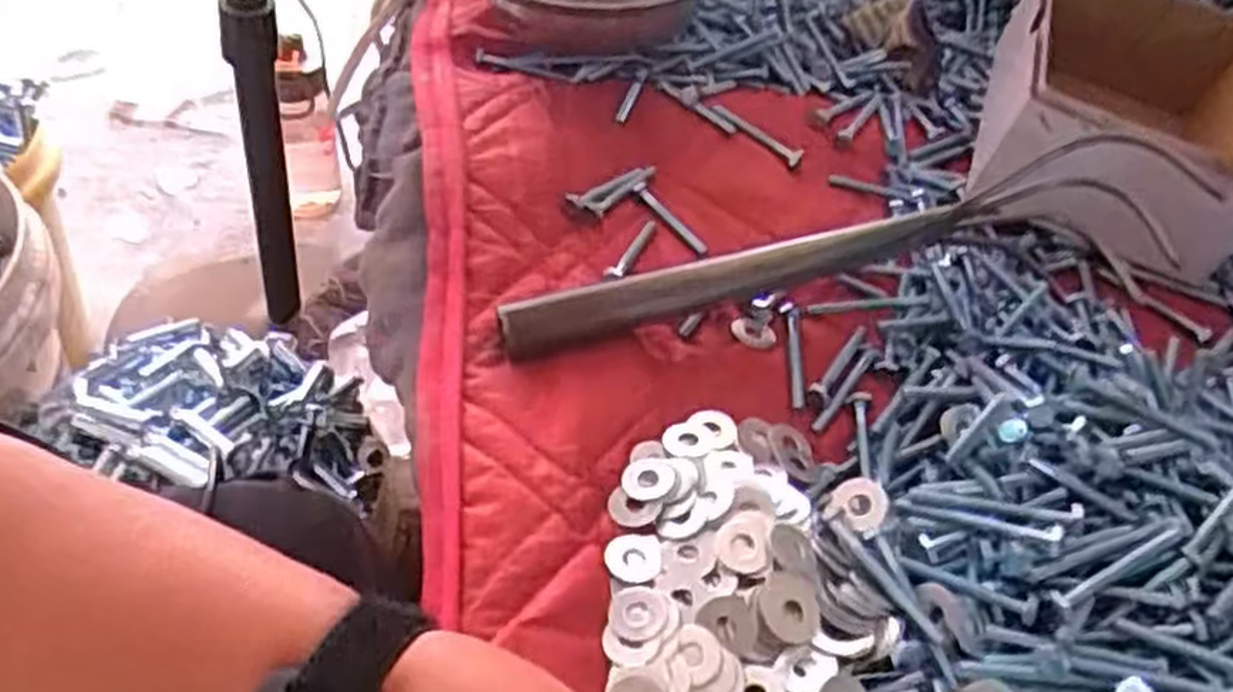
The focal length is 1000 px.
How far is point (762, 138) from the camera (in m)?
0.574
